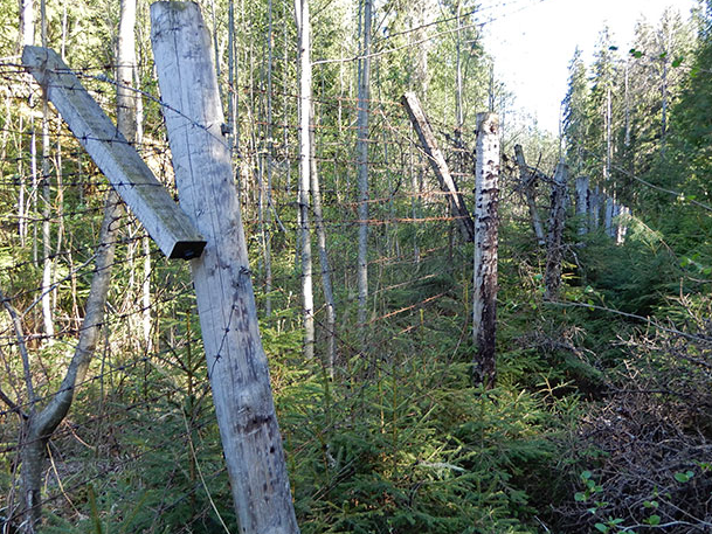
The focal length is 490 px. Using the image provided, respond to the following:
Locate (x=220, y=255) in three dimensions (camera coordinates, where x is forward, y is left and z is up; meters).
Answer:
(1.87, 0.50, 0.04)

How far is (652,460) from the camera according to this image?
3.08 m

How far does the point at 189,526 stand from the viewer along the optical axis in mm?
2152

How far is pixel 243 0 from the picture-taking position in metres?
13.4

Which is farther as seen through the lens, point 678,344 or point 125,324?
point 125,324

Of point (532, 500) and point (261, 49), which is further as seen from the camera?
point (261, 49)

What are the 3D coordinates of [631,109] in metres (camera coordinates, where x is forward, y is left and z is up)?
(28.70, -16.68, 9.51)

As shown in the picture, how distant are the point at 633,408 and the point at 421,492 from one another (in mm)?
1746

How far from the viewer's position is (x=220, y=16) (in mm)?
14645

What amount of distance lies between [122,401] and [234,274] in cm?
313

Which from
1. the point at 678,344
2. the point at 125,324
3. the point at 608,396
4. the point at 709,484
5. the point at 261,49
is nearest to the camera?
the point at 709,484

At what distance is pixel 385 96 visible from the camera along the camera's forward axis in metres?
18.7

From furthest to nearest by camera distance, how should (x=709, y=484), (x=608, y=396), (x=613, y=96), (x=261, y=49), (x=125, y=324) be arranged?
(x=613, y=96) → (x=261, y=49) → (x=125, y=324) → (x=608, y=396) → (x=709, y=484)

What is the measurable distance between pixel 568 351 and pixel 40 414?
4.86m

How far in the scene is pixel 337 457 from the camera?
301 centimetres

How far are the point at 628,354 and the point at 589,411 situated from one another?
1419 mm

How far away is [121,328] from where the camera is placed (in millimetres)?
6444

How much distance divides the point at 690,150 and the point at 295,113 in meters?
12.6

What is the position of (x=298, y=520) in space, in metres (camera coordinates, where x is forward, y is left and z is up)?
(2.53, 0.29, -1.32)

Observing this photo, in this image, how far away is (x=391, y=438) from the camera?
307cm

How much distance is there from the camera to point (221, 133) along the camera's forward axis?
192cm

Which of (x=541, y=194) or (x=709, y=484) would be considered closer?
(x=709, y=484)

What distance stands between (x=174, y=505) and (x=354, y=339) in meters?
3.69
